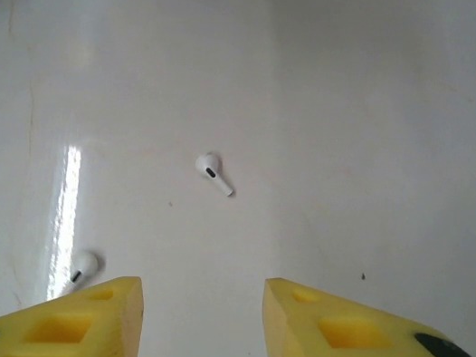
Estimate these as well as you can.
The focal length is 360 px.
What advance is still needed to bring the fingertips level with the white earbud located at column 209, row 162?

150 mm

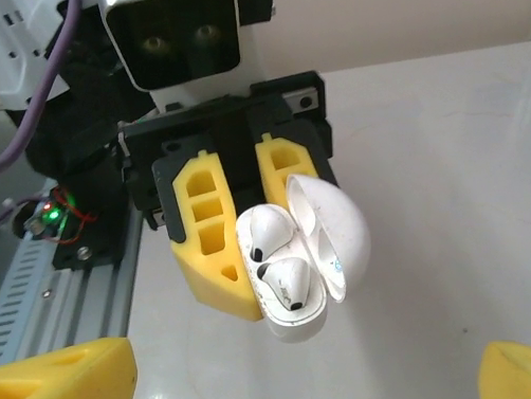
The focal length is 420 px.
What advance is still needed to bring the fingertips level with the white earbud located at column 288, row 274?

33 mm

